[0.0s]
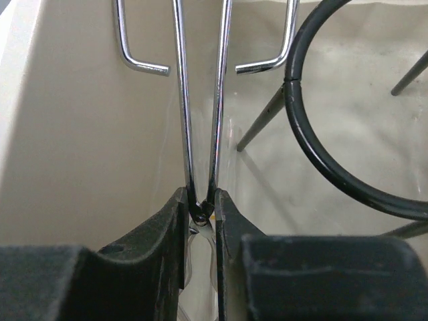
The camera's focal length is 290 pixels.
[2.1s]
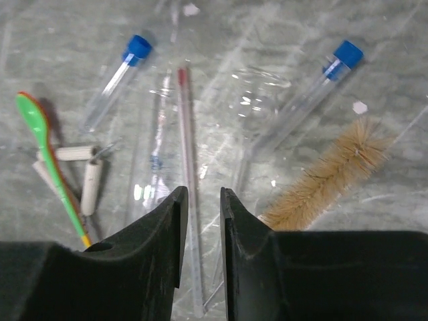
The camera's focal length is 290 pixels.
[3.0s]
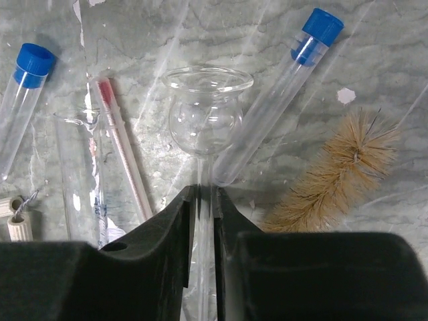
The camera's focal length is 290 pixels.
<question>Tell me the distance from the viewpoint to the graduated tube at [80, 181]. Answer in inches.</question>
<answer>About 6.3 inches</answer>
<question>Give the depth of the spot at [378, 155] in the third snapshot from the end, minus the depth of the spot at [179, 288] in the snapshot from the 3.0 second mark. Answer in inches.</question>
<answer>4.0 inches</answer>
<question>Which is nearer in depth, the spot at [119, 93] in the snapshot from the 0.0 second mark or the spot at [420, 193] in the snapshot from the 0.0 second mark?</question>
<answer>The spot at [119, 93] in the snapshot from the 0.0 second mark</answer>
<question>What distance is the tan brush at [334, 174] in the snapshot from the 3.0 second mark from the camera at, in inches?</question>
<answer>About 5.4 inches</answer>
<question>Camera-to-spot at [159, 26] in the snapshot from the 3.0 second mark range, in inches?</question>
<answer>About 4.7 inches</answer>
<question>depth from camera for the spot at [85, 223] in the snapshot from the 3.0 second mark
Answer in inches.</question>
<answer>About 6.8 inches</answer>
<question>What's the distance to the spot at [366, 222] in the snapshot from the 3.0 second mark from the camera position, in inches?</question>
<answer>About 5.8 inches</answer>
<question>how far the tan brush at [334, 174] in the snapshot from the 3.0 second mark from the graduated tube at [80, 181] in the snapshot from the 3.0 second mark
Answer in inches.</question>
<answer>About 5.2 inches</answer>
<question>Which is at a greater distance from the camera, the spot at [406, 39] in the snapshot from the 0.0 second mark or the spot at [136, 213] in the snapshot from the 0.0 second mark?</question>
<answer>The spot at [406, 39] in the snapshot from the 0.0 second mark</answer>
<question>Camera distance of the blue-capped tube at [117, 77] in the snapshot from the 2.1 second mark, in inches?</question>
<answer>About 7.8 inches</answer>
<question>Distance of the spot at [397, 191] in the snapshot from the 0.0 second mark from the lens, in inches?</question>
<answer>About 7.7 inches</answer>
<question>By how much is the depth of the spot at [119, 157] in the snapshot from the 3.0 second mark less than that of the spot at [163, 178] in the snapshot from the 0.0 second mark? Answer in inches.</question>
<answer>1.3 inches</answer>
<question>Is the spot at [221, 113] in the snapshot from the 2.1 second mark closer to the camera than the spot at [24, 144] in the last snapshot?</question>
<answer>No</answer>
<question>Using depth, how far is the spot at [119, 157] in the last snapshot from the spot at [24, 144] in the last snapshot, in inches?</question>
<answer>About 2.1 inches</answer>
